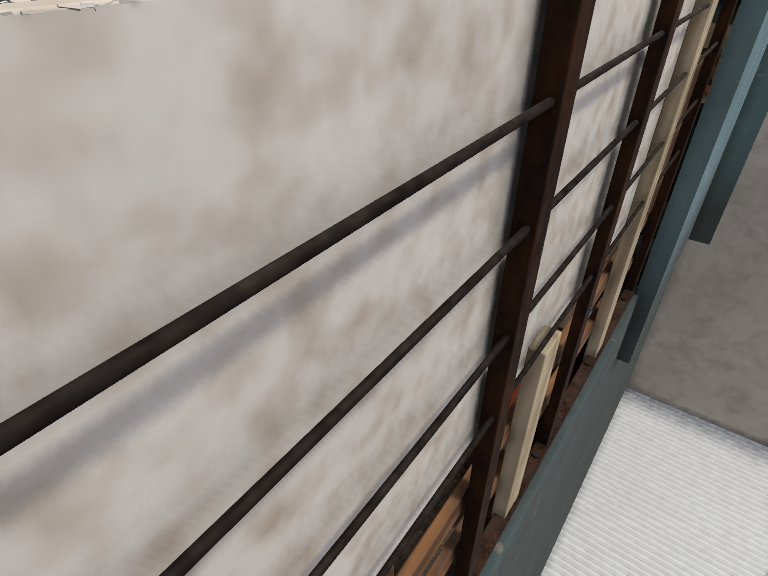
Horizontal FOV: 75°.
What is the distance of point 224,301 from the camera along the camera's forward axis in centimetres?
19.0

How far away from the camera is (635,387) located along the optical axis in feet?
16.623

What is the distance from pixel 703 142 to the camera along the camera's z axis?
4.590ft

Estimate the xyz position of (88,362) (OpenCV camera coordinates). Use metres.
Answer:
(-0.108, 0.027, 0.182)

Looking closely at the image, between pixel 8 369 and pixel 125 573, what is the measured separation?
0.132 metres

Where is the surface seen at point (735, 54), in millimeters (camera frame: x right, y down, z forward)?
(895, -595, 1267)

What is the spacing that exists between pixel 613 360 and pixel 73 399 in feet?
6.344

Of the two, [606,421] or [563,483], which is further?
[606,421]

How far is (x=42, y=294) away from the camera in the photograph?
16.0cm

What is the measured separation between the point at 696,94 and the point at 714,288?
136.20 inches

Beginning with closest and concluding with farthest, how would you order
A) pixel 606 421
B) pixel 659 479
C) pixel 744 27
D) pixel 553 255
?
pixel 553 255
pixel 744 27
pixel 606 421
pixel 659 479

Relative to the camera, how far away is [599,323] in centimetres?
137.6

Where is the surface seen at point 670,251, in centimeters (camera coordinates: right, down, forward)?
(91.8, -11.7, 159.4)

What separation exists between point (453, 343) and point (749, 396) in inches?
201.49

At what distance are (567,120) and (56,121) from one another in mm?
400

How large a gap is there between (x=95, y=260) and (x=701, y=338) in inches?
203.77

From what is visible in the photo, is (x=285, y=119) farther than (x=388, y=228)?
No

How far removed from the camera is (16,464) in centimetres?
17.3

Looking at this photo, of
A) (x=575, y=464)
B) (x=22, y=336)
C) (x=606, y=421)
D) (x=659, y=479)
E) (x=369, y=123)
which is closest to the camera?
(x=22, y=336)

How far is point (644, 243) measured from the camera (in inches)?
62.81

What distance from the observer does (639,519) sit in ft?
13.023

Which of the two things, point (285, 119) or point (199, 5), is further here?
point (285, 119)

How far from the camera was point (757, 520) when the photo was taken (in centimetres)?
396.1
